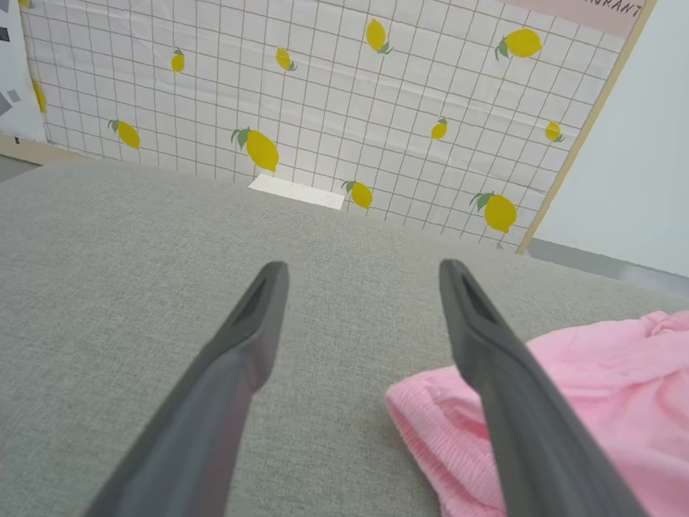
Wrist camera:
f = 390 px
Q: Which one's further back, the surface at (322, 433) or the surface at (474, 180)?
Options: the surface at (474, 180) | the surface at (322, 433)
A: the surface at (474, 180)
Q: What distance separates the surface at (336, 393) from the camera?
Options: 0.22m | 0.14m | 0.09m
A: 0.22m
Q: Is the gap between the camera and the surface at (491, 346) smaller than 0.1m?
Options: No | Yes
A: Yes
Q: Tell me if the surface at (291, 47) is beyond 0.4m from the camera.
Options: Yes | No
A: Yes
